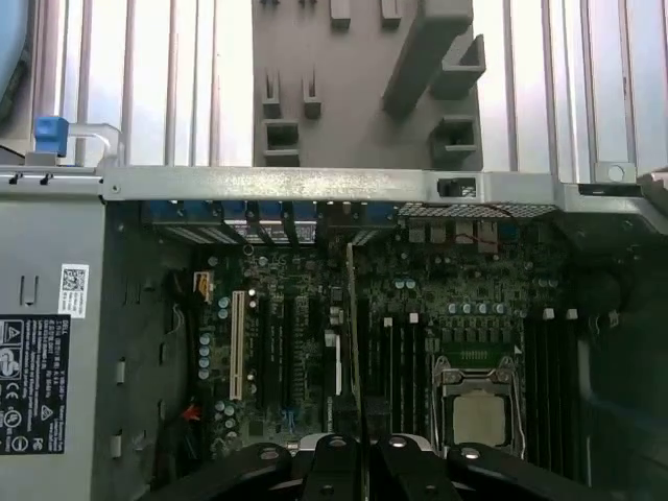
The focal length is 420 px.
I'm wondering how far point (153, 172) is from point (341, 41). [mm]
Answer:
Approx. 260 mm.
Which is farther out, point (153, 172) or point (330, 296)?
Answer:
Point (330, 296).
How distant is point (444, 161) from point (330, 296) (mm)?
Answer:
Approx. 156 mm.
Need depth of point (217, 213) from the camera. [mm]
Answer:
Approx. 238 mm.
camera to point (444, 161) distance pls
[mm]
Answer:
Approx. 366 mm.
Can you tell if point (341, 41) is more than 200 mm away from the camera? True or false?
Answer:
True.
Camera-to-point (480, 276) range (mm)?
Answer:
Approx. 355 mm.
